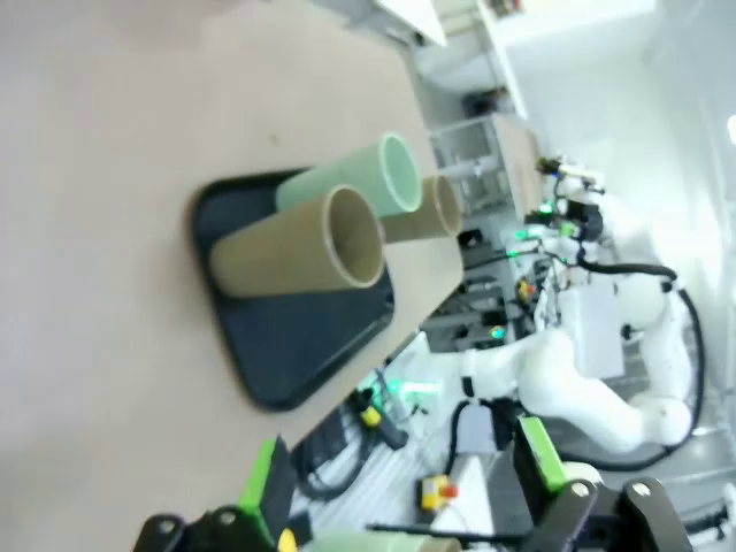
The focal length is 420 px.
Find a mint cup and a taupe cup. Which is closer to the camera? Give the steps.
Mint cup: pixel (382, 169), depth ≈ 40.5 cm
Taupe cup: pixel (317, 246), depth ≈ 31.3 cm
Compare the depths: 31.3 < 40.5
Closer: taupe cup
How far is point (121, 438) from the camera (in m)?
0.288
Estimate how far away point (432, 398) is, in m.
0.934
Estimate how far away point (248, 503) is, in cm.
8.8
